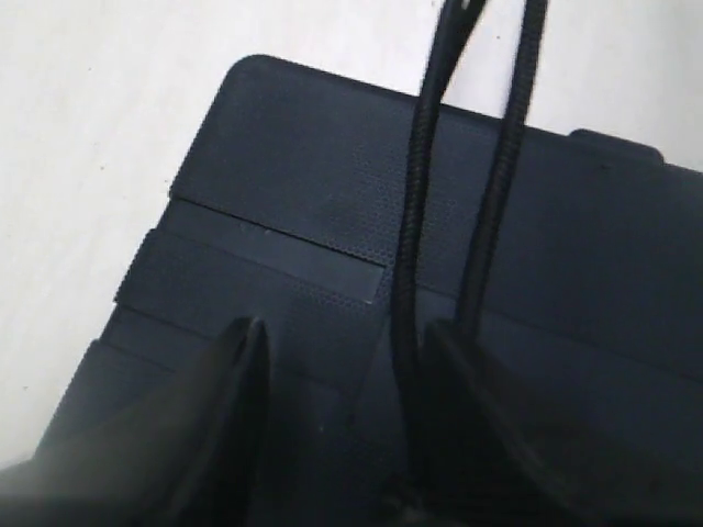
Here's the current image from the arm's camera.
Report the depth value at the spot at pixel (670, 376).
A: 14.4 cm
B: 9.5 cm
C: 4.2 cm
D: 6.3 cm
A
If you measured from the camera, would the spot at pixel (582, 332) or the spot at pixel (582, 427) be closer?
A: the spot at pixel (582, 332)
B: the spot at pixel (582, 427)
B
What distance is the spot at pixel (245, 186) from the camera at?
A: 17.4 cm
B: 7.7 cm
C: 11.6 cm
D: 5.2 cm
A
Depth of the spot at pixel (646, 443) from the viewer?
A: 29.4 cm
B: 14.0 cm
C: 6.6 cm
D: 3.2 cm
B
